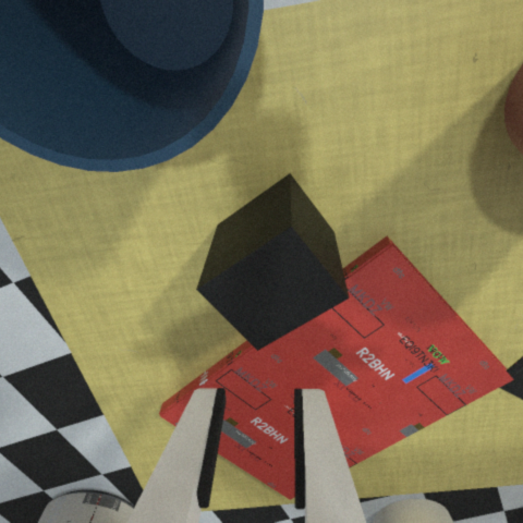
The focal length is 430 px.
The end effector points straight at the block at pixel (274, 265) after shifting 2 millimetres to the right and 14 millimetres up.
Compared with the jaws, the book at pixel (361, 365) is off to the right.
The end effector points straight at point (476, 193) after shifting 93 millimetres to the right and 19 millimetres up.
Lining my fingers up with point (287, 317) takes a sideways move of 7 millimetres to the right.
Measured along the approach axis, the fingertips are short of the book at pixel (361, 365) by 93 millimetres.
